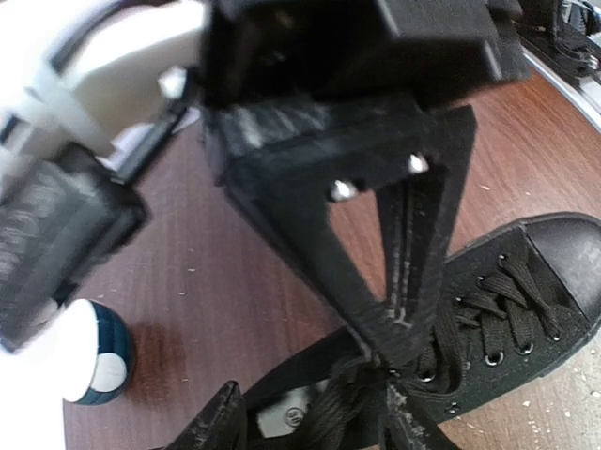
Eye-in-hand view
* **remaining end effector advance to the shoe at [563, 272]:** 0.042 m
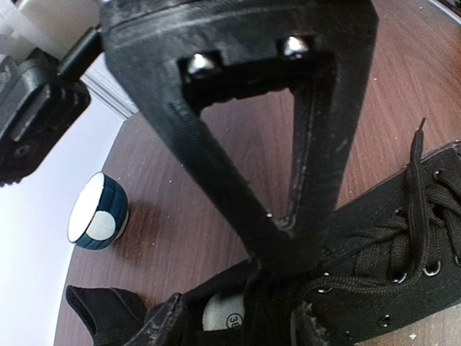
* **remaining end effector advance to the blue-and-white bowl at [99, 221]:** 0.157 m
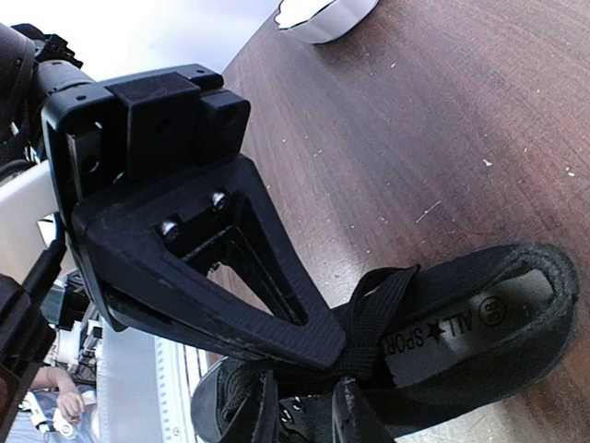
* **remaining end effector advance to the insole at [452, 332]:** 0.028 m
